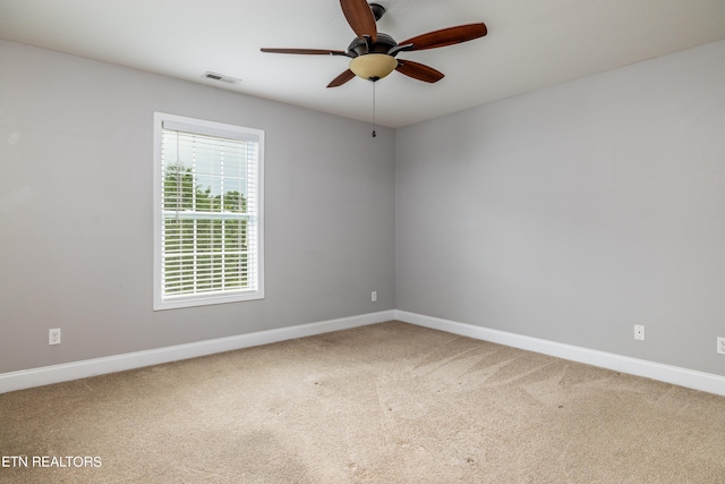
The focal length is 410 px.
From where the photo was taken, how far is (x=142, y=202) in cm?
351

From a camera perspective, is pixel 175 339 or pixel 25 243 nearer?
pixel 25 243

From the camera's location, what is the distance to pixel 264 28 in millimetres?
2768

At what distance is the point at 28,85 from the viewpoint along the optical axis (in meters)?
3.02

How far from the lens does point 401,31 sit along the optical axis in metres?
2.82

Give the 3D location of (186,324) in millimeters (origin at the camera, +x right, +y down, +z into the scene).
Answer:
(-1632, 766, 3754)

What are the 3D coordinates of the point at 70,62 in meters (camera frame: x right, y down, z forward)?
(-2.29, -1.40, 3.18)

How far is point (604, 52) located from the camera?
311 centimetres

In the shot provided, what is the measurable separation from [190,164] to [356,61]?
2094mm

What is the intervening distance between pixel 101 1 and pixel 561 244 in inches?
157

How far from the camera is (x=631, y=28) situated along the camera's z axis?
2756 millimetres

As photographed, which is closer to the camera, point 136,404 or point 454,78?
point 136,404

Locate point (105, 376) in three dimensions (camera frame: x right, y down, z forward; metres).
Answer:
(-2.05, 1.08, 3.23)

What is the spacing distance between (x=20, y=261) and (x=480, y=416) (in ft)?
11.3

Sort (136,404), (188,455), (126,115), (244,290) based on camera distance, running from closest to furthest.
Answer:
(188,455) < (136,404) < (126,115) < (244,290)

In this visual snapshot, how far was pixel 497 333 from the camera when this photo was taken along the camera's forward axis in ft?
14.0

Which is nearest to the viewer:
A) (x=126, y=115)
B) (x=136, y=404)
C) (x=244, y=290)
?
(x=136, y=404)

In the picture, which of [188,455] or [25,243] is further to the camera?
[25,243]

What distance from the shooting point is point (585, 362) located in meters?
3.59

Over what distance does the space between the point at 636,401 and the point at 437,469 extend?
67.0 inches

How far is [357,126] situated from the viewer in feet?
16.6

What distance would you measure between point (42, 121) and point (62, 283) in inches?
48.9

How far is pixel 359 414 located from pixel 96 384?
205 centimetres
